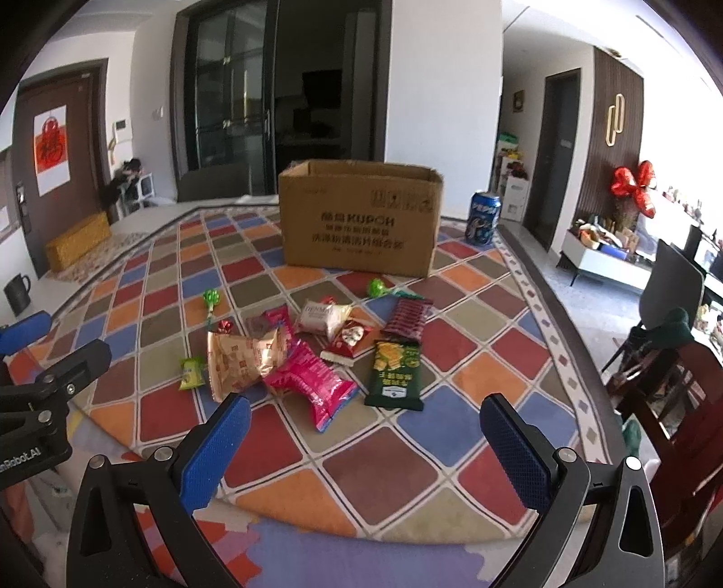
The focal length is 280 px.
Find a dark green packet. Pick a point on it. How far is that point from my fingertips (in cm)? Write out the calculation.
Where the fingertips would meet: at (367, 388), depth ≈ 12.9 cm
Dark green packet: at (395, 370), depth ≈ 26.2 cm
Ahead = object depth − fingertip depth = 26.2 − 12.9 = 13.3 cm
Right of the fingertips ≈ 2.8 cm
Down from the fingertips ≈ 2.0 cm
Distance = √(ahead² + right² + down²) = √(13.3² + 2.8² + 2.0²) = 13.7 cm
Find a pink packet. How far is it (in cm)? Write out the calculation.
Location: (305, 374)
Edge pixels: (285, 362), (338, 409)
Size in pixels = √((338 − 285)² + (409 − 362)²) = 71 px
Physical size ≈ 6.2 cm
Depth = focal length × physical size / size in pixels = 280 × 6.2 / 71 = 24.5 cm
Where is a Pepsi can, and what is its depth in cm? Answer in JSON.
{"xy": [485, 205], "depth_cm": 49.2}
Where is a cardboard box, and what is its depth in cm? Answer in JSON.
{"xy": [347, 215], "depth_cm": 37.0}
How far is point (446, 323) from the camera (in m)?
0.34
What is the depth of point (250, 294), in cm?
37.4
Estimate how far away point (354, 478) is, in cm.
18.1
